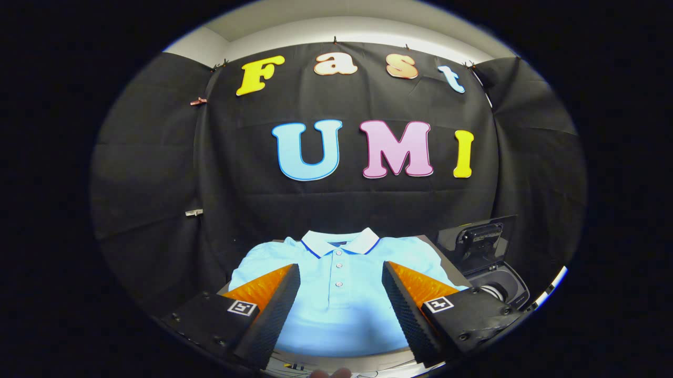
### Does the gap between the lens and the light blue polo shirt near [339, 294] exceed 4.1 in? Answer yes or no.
yes

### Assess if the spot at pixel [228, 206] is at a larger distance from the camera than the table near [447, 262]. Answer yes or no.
yes

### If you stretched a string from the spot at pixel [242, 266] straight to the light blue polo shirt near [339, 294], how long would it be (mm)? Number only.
169

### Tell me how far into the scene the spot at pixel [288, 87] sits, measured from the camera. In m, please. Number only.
0.695

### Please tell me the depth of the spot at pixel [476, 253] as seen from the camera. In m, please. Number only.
0.386

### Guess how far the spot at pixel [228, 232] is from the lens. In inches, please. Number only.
33.5

